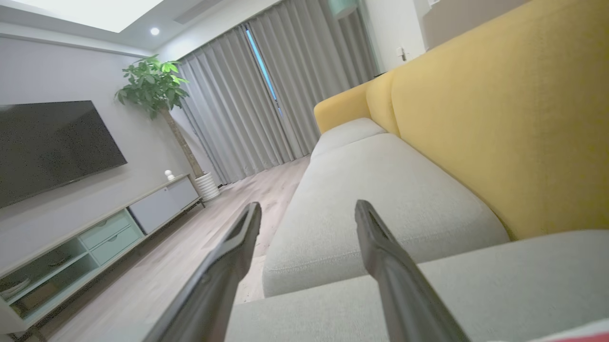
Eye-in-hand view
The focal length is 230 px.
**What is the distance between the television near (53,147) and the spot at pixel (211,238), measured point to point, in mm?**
1538

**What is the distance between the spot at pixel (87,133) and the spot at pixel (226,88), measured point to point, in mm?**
1895

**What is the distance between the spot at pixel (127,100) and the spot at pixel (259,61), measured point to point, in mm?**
1761

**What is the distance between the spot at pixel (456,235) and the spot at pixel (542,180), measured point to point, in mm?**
165

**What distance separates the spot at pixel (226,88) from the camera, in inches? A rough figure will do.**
138

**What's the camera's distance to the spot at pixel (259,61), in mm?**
3304

